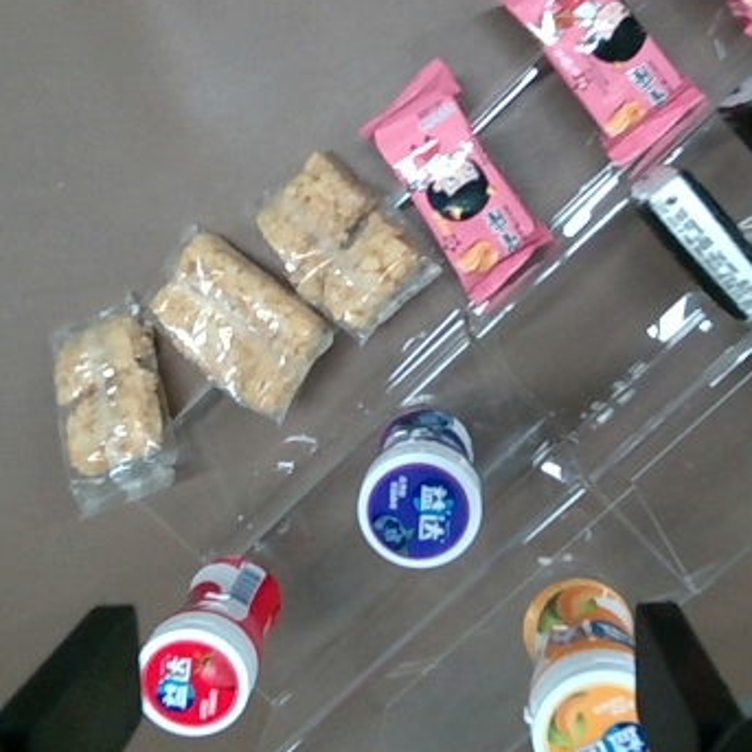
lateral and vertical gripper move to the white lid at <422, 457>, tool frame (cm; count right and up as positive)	-0.3, -3.3
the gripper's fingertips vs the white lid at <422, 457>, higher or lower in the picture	lower
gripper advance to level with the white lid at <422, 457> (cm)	21.2
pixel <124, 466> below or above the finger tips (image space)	above
